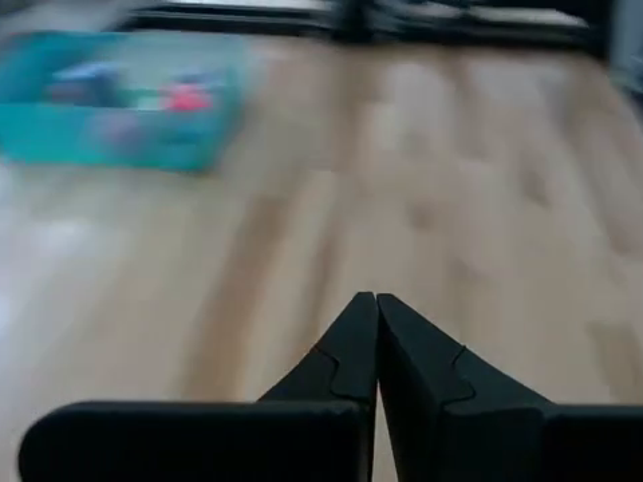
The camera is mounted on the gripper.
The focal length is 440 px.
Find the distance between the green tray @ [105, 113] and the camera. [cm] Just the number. 40.8
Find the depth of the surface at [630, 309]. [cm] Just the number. 31.1
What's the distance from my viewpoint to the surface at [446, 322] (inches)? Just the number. 12.2
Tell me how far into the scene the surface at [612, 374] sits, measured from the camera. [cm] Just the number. 27.5
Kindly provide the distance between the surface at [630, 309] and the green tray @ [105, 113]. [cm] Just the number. 47.2
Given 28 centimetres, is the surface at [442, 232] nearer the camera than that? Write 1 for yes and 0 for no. 0
